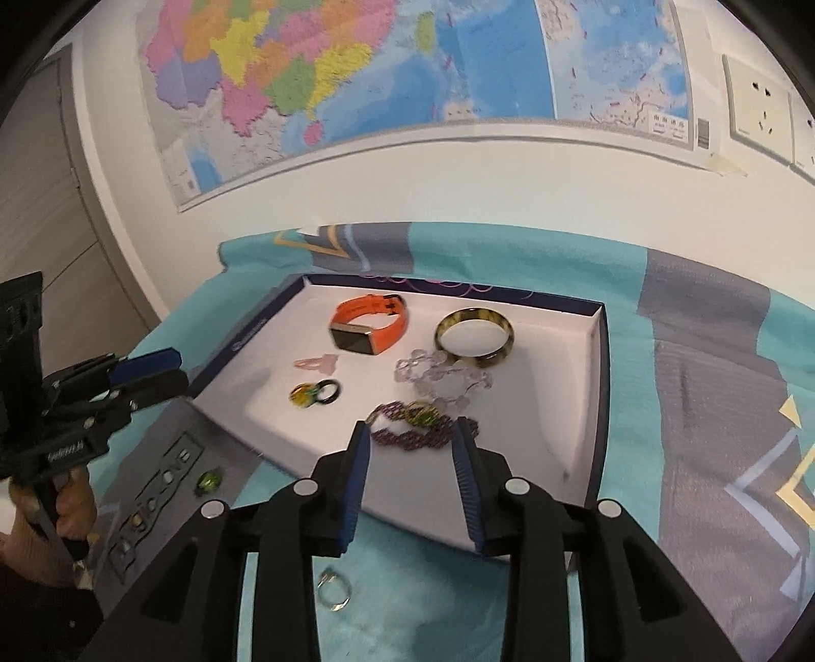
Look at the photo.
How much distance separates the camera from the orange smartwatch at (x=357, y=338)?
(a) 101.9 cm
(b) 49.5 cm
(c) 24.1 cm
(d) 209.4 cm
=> c
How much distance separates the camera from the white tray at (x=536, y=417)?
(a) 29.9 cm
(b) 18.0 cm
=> b
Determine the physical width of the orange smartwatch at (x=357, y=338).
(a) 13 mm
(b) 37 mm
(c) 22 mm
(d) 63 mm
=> d
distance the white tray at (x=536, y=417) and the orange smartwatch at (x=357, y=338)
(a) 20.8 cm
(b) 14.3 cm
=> b
